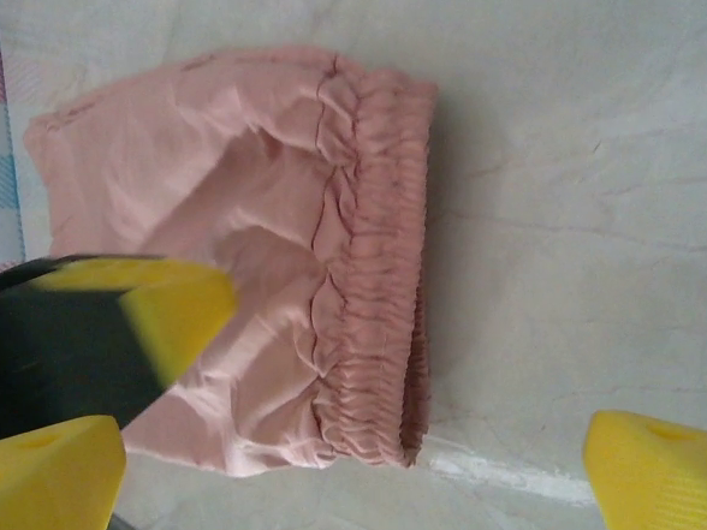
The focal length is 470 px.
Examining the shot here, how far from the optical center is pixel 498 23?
6.92 inches

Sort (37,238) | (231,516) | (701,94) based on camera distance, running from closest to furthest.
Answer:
(701,94), (231,516), (37,238)

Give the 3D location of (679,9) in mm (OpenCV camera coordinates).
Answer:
(96, -75, 139)

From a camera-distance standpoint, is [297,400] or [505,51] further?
[297,400]

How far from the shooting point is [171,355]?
154 millimetres

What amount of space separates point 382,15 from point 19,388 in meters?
0.204

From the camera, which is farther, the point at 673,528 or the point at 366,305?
the point at 366,305

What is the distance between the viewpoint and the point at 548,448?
0.177 meters

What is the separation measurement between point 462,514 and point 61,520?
174mm

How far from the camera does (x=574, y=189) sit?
0.163 meters

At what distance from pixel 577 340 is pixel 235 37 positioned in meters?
0.255

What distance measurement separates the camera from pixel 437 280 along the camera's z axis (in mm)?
204

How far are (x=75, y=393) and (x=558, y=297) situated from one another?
16.8cm

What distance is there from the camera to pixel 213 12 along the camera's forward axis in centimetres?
30.0

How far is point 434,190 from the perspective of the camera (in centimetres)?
20.1

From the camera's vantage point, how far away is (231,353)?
0.226 m

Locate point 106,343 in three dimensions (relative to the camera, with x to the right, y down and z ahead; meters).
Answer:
(-0.079, 0.025, 0.148)

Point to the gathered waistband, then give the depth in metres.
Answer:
(368,248), 0.177 metres
